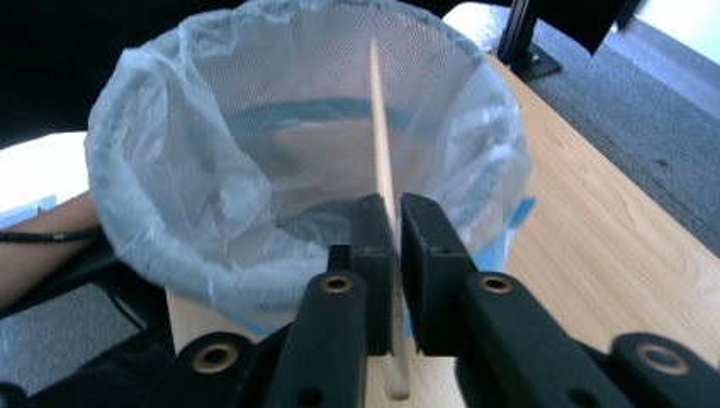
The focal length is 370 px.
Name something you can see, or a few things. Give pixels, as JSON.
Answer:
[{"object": "stick", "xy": [379, 128]}]

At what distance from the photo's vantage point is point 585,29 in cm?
123.5

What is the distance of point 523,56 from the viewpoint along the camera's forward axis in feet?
5.069

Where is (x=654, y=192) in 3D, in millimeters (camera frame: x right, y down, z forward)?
(947, -34, 1175)

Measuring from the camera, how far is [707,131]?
1.290 m

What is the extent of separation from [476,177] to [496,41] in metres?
1.649

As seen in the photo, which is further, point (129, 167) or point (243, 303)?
point (129, 167)

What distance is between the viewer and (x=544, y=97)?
56.91 inches

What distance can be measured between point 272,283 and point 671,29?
1.968m

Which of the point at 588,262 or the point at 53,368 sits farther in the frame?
the point at 53,368

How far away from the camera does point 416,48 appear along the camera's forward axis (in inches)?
10.63

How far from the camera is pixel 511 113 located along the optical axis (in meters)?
0.193

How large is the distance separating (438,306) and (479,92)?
0.563 ft

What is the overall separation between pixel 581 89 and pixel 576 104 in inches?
3.81

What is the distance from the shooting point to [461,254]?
0.073 meters

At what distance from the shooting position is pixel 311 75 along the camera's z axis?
1.059 feet

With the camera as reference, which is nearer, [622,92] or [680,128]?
[680,128]

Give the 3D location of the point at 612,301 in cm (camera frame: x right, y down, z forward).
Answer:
(27.6, 10.7, 40.1)
